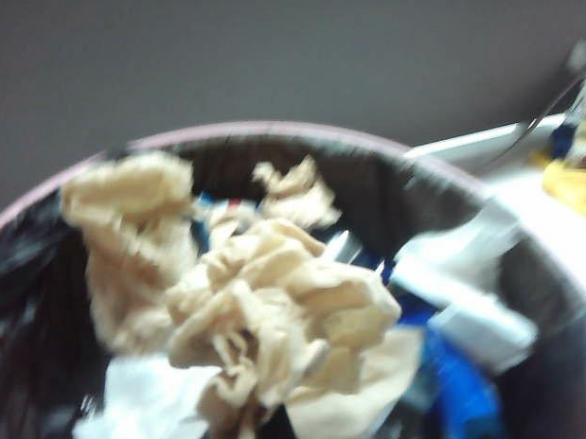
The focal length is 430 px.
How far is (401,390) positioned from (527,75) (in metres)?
0.670

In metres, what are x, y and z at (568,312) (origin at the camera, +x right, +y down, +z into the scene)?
(0.108, 0.037, 0.167)

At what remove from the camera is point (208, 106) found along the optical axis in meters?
0.473

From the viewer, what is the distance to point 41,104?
403 millimetres

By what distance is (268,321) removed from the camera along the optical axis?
9.8 cm

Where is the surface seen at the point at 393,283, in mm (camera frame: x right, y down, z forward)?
(44, 28, 186)

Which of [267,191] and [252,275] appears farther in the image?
[267,191]

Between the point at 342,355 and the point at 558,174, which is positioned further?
the point at 558,174

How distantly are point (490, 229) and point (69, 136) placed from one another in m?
0.405

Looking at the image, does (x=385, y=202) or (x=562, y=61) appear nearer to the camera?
(x=385, y=202)

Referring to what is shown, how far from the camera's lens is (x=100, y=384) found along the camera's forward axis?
0.159m

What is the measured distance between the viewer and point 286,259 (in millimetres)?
111

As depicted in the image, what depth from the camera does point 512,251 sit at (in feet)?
0.640

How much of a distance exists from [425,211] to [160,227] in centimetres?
13.7

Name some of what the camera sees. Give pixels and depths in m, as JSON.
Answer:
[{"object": "crumpled brown paper wad", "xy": [275, 323], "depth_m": 0.098}]

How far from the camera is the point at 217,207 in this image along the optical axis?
0.745ft

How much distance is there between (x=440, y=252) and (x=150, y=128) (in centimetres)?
36.5

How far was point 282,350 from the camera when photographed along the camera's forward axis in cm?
9.3
